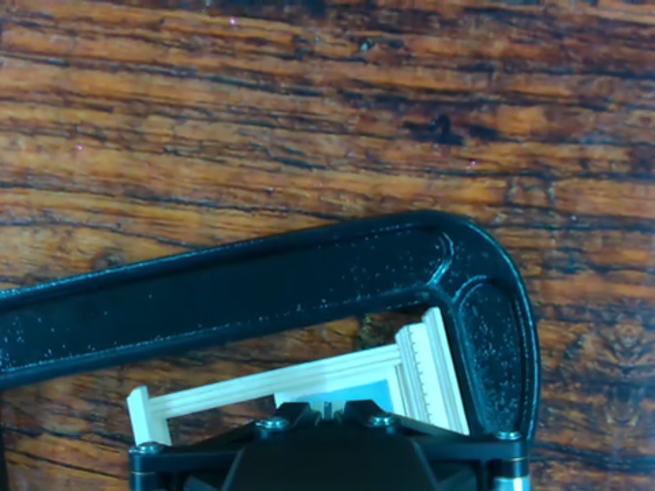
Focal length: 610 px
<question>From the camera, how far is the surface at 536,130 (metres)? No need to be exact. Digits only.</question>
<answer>0.31</answer>
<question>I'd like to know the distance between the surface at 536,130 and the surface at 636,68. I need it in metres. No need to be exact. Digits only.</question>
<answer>0.06</answer>
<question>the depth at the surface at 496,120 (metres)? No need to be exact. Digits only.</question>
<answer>0.31</answer>
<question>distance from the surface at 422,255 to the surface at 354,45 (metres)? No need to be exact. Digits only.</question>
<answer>0.11</answer>
